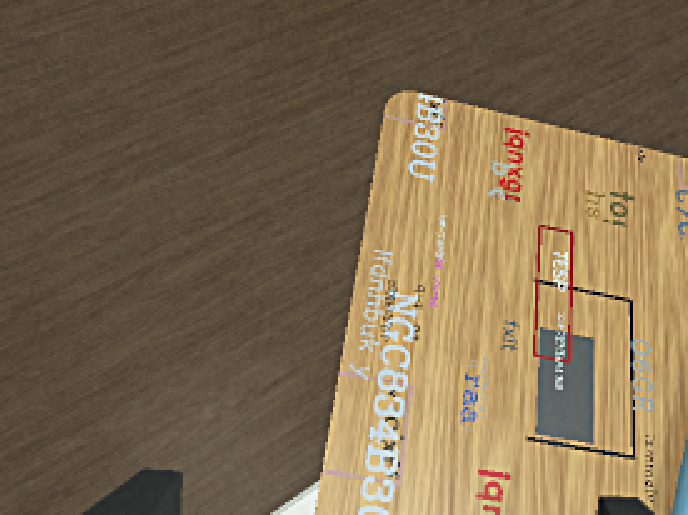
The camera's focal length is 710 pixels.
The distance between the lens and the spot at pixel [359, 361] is 0.28m.
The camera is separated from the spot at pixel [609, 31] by 1.59m.
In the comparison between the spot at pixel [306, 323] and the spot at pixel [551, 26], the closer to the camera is the spot at pixel [306, 323].
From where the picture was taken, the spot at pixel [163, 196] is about 1.27m away.
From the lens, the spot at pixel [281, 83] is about 1.40m away.
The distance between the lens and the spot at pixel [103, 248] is 1.22m.
